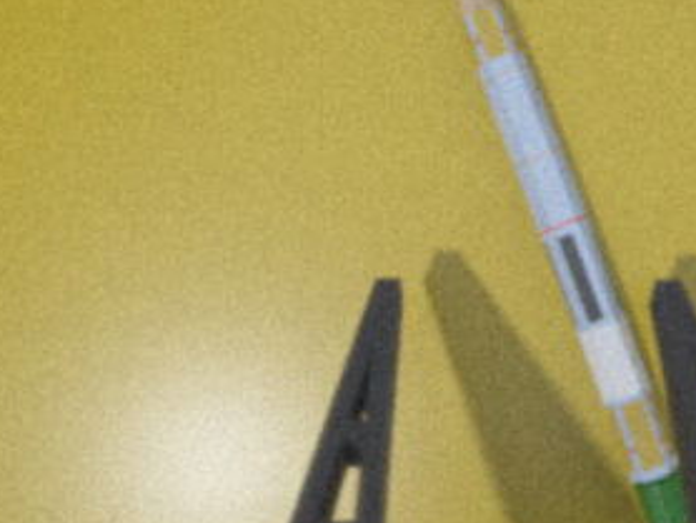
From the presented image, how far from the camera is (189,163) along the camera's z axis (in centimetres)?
14.5

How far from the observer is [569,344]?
0.425ft

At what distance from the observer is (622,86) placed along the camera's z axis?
12.8cm

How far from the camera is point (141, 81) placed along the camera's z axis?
0.15 metres

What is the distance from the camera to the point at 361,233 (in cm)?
13.8
